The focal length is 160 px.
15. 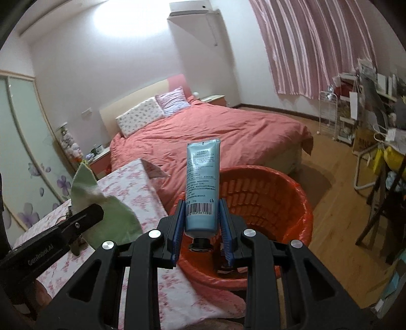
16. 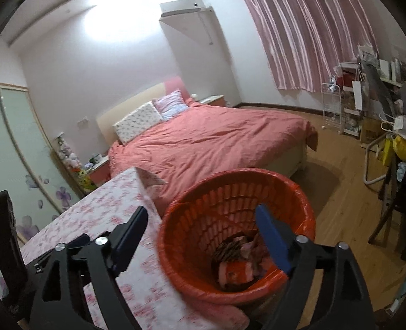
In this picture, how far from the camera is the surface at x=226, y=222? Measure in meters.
~0.42 m.
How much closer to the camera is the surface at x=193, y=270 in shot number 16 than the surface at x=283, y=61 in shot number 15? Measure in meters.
1.46 m.
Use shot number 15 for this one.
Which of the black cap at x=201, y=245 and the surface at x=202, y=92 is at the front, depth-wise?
The black cap at x=201, y=245.
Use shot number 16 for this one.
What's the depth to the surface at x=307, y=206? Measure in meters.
~0.21 m.
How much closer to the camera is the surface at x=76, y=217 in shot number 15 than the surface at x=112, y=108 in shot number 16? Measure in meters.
1.93 m.
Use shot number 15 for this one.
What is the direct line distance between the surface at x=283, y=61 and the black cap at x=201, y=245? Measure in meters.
~2.59 m.
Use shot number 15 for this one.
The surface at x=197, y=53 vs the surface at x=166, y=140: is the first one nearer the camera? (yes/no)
No.
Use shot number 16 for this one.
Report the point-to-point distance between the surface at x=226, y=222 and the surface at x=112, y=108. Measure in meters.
~2.36 m.
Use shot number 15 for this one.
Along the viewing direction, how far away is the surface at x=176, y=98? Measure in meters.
~2.26 m.
